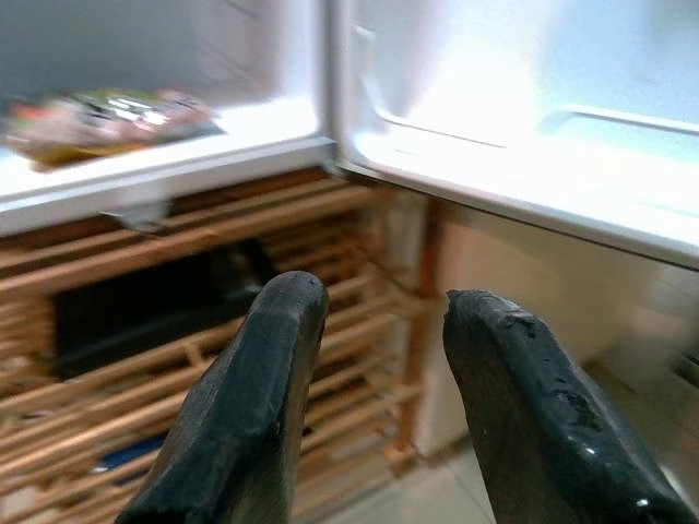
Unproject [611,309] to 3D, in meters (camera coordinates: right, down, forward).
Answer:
(0.487, 0.096, 0.811)

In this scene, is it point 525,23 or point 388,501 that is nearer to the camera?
point 525,23

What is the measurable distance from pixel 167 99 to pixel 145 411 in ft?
0.96

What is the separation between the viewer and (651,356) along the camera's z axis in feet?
3.15

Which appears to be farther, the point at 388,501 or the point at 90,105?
the point at 388,501

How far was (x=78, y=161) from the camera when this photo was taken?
0.35m

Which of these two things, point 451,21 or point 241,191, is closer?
point 451,21

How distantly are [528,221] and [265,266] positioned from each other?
33.7 cm

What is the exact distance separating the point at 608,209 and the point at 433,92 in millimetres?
143

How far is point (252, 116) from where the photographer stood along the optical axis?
0.45 m

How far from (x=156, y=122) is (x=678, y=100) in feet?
1.21

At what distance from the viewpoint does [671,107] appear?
232 mm

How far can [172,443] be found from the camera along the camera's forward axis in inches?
2.30

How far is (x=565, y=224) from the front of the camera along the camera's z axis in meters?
0.26

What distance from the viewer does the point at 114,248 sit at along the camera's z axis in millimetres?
339

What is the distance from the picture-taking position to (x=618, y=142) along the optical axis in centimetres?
25.0

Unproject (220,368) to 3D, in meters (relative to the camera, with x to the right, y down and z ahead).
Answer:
(-0.019, 0.017, 0.066)
